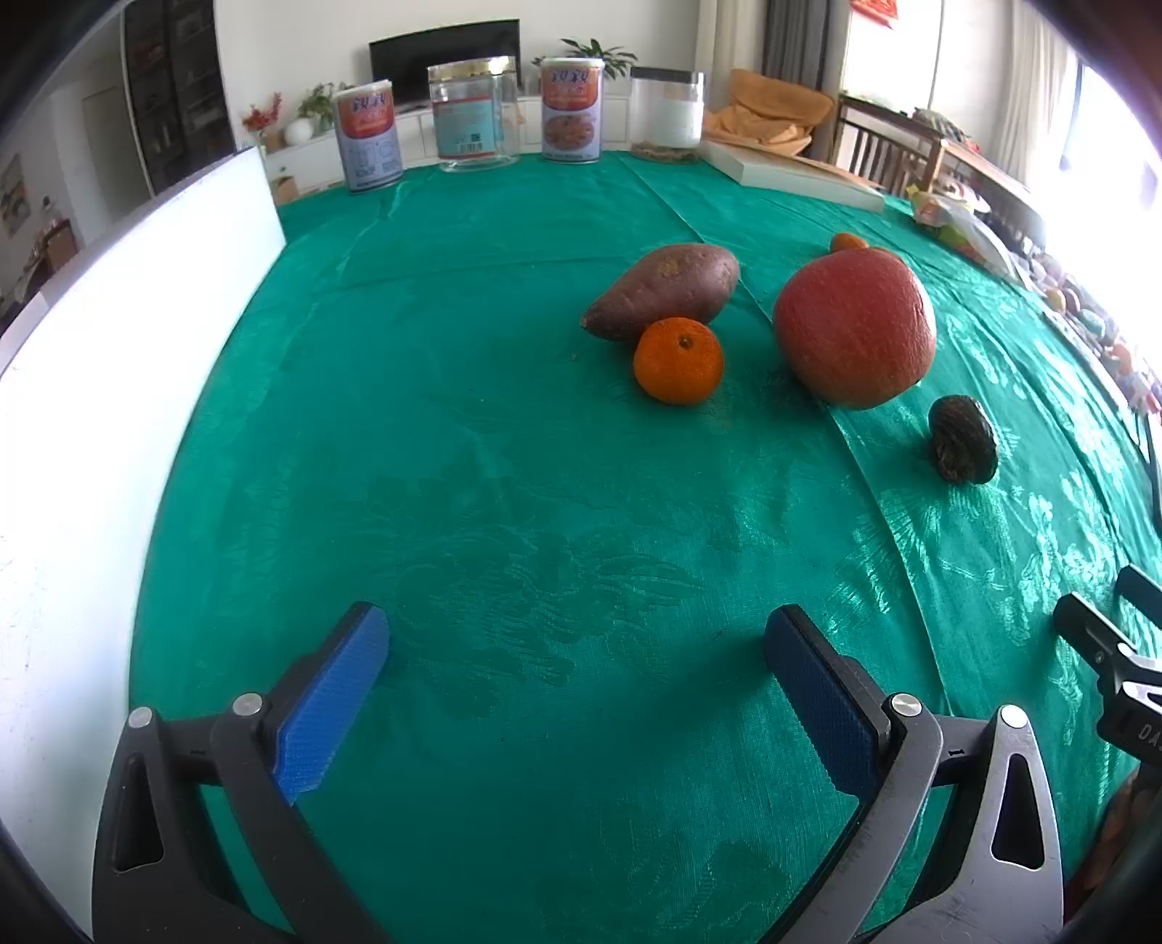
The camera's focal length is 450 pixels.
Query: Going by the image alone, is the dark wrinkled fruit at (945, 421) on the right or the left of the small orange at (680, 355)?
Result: right
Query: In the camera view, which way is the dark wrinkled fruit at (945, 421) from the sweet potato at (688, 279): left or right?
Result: right
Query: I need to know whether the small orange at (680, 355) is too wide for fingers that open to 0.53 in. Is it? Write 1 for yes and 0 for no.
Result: 1
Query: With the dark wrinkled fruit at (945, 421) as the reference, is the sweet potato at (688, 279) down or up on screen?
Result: up
